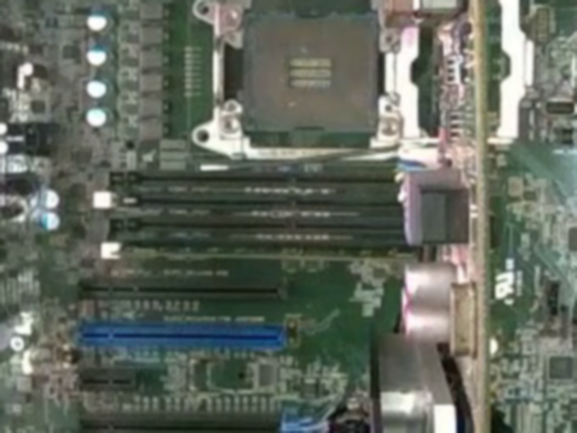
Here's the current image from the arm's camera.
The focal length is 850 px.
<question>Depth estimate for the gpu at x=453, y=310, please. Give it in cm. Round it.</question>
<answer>13cm</answer>
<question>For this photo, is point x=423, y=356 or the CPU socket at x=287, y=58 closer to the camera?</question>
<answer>point x=423, y=356</answer>
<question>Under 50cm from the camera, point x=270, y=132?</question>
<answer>yep</answer>
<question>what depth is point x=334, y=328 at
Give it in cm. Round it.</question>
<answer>38cm</answer>
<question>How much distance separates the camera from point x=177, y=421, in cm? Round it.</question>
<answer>39cm</answer>
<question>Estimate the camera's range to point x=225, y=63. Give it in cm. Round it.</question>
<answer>37cm</answer>
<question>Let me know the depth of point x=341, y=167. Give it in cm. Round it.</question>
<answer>37cm</answer>
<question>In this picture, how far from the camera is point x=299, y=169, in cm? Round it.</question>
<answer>37cm</answer>
